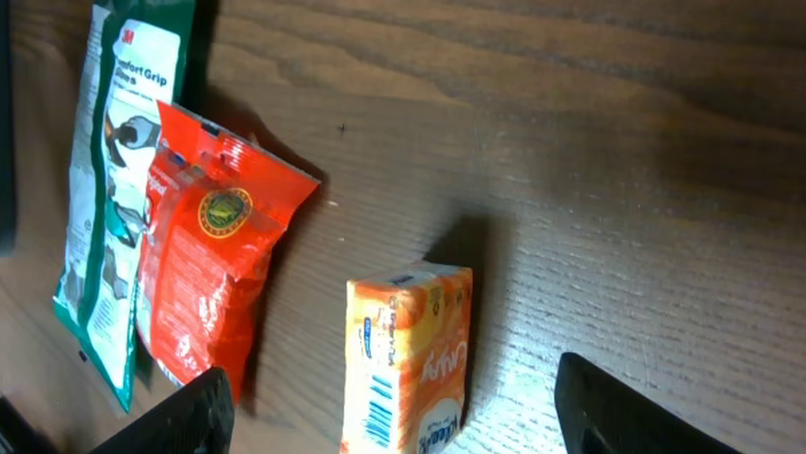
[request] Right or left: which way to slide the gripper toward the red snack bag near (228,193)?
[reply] Left
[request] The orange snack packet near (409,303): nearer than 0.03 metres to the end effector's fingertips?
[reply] Nope
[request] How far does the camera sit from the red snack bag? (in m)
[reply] ~0.218 metres
